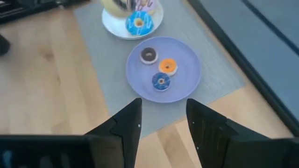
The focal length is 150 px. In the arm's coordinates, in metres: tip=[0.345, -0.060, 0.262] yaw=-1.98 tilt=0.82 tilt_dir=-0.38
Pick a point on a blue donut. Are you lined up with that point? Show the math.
Blue donut: pixel (139, 21)
Spot straight below the gripper: (157, 144)
Error right in the image ≈ -0.049 m
Error up in the image ≈ 0.335 m
Image right, in the arm's axes = (cos(yaw), sin(yaw)) = (cos(-1.98), sin(-1.98)) = (-0.398, -0.917)
Image up, in the arm's axes = (-sin(yaw), cos(yaw)) = (0.917, -0.398)
Move = error right × image right + error up × image up = -0.049 × (-0.398, -0.917) + 0.335 × (0.917, -0.398) = (0.327, -0.088) m
Target = tip + move = (0.345, -0.060) + (0.327, -0.088) = (0.672, -0.148) m
Length of the move = √(0.327² + (-0.088)²) = 0.339 m
Lined up (within 0.02 m)? 0.339 ≥ 0.02, so no
